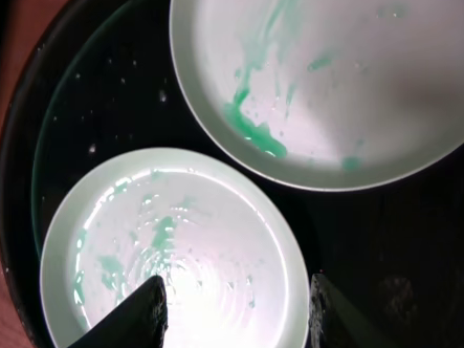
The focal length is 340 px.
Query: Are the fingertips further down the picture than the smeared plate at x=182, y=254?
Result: yes
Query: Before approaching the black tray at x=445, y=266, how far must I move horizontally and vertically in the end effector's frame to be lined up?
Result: right: 12.1 centimetres and down: 5.4 centimetres
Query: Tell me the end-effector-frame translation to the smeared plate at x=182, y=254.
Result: left: 3.5 centimetres, down: 7.1 centimetres and forward: 11.7 centimetres
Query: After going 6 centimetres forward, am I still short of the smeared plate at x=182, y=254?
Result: yes
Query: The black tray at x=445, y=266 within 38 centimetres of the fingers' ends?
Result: yes
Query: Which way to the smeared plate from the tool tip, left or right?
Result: left
